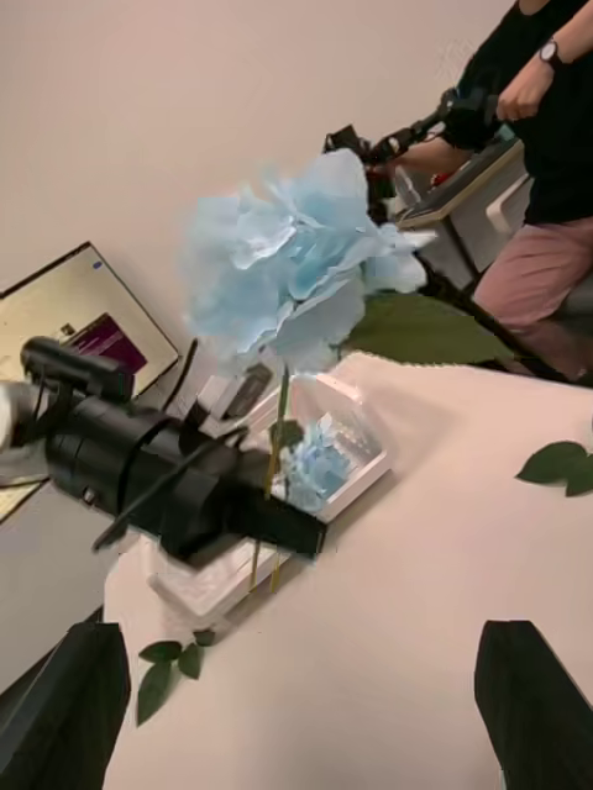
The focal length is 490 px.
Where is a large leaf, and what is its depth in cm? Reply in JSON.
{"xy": [556, 462], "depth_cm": 49.5}
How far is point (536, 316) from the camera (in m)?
1.27
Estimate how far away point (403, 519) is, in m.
0.58
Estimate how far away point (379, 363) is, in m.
0.95
